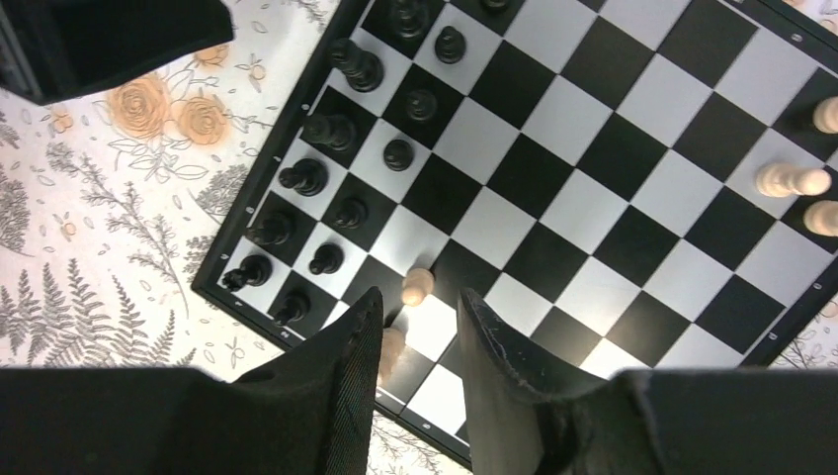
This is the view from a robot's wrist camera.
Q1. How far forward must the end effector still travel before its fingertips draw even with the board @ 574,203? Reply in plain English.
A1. The approach-axis offset between the TCP and the board @ 574,203 is 7.0 centimetres.

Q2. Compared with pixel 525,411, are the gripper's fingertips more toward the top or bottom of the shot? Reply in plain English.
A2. The gripper's fingertips are nearer the top of the shot than pixel 525,411.

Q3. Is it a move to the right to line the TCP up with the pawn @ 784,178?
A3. yes

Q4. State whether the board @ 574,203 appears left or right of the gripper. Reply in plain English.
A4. Aligning the TCP with the board @ 574,203 requires a shift to the right.

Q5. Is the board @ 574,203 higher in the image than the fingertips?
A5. Yes.

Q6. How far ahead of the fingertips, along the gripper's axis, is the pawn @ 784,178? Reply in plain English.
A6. The remaining forward travel before the fingers are even with the pawn @ 784,178 is 6.1 centimetres.

